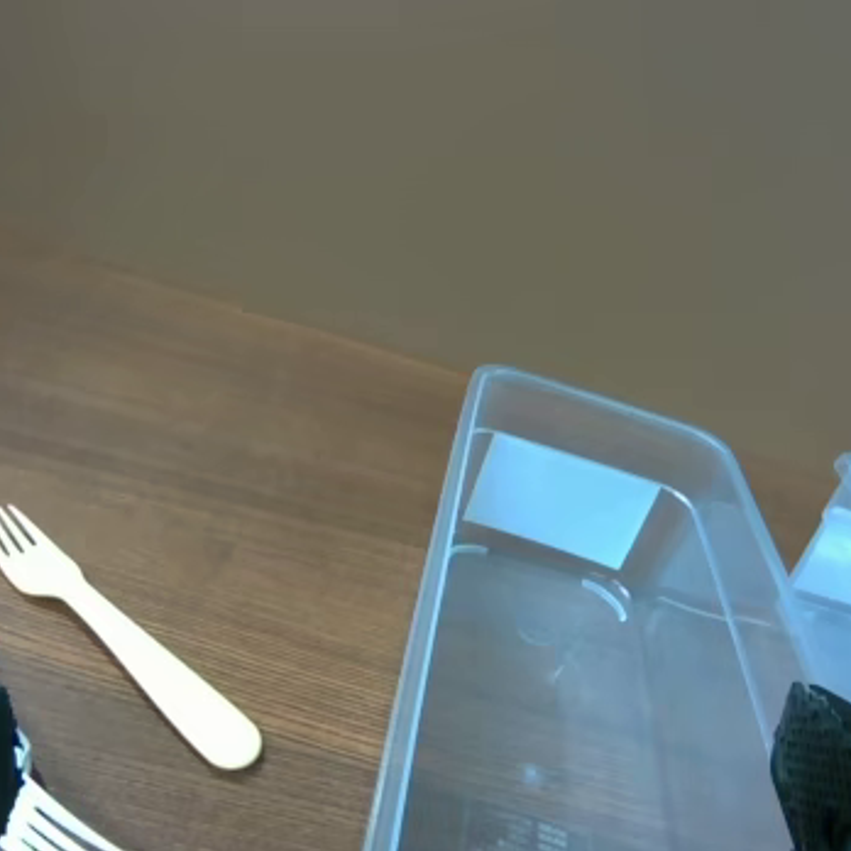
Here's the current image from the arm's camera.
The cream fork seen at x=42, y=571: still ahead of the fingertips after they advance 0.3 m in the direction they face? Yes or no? No.
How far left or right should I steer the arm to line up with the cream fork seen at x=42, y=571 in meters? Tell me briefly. Around 0.149 m to the left.
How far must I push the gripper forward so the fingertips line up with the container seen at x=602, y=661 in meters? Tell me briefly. Around 0.225 m to go.
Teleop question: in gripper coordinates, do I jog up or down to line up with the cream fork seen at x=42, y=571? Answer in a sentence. Move the gripper down.
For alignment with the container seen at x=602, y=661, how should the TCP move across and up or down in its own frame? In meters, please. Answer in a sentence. Go 0.097 m to the right and 0.189 m down.
